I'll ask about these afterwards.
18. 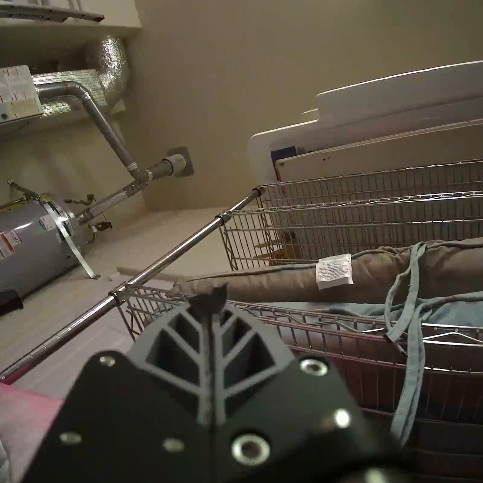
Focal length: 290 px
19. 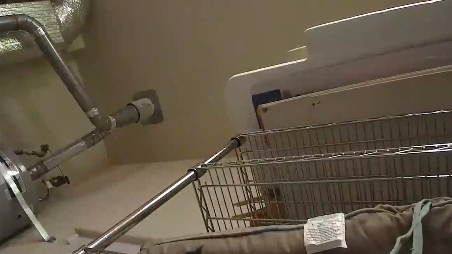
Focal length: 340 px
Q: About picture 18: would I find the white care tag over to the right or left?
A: right
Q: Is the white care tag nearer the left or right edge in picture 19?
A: right
